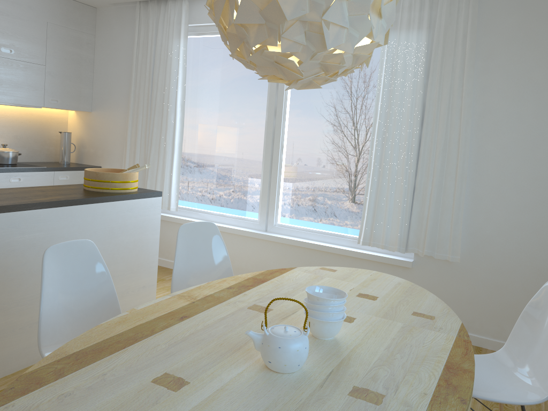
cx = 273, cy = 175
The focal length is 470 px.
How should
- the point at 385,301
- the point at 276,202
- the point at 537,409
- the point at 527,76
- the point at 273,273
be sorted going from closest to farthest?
the point at 385,301
the point at 273,273
the point at 537,409
the point at 527,76
the point at 276,202

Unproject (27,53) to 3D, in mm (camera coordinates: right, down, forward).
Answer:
(-2403, -1188, 4618)

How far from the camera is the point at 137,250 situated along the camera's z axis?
11.2 ft

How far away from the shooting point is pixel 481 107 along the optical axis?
3.45 metres

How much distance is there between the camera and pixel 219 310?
1.85m

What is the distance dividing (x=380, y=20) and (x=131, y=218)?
2395 mm

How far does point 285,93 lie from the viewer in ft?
14.1

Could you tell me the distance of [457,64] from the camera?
346 cm

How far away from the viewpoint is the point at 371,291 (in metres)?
2.24

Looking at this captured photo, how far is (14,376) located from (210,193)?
8.04 ft

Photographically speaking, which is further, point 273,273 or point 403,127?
point 403,127

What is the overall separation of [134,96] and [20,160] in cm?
143

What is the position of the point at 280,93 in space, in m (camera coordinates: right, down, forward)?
(0.06, -0.74, 4.29)

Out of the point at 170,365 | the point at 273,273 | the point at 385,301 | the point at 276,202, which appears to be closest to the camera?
the point at 170,365

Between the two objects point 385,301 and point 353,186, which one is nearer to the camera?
point 385,301

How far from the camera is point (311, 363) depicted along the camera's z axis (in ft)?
4.80

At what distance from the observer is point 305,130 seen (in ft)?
13.8

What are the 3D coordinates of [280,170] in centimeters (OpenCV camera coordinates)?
(6, -5, 433)

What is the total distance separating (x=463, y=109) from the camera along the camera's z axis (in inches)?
135

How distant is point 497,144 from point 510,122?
179 mm

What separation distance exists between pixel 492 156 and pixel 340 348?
2.39m

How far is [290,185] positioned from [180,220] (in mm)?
1232

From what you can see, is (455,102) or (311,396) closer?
(311,396)
